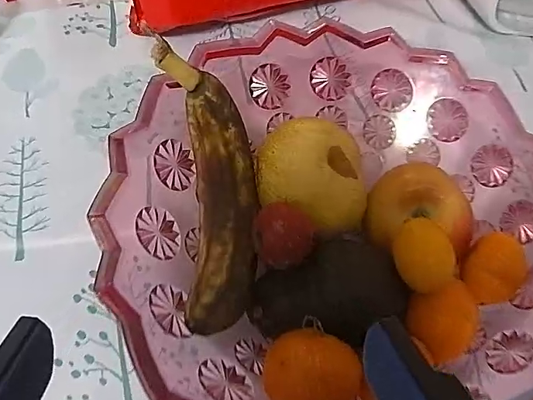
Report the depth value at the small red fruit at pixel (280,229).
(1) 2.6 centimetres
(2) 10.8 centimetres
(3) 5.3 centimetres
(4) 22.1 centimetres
4

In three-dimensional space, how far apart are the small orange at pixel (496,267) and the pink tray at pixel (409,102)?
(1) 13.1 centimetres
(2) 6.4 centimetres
1

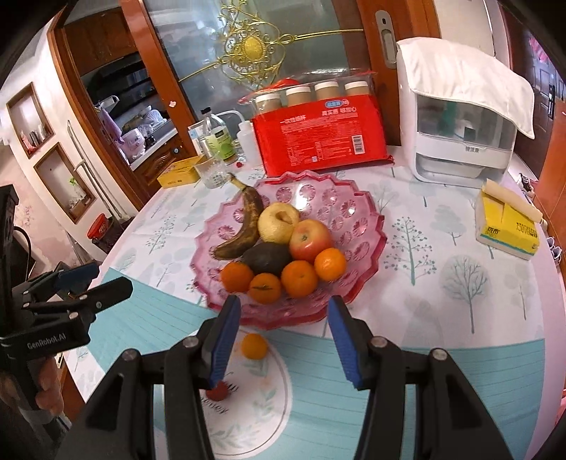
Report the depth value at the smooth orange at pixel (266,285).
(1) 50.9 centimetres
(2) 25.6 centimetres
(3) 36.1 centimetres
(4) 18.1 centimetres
2

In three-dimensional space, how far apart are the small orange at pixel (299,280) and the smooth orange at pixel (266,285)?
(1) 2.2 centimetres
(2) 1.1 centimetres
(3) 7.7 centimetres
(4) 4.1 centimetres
4

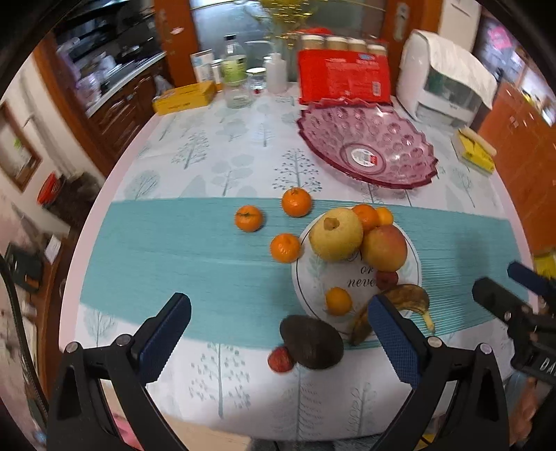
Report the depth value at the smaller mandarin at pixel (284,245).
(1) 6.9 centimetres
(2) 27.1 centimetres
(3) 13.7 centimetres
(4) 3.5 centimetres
2

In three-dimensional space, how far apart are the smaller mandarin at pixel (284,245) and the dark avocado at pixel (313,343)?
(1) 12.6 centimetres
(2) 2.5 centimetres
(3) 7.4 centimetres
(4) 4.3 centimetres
1

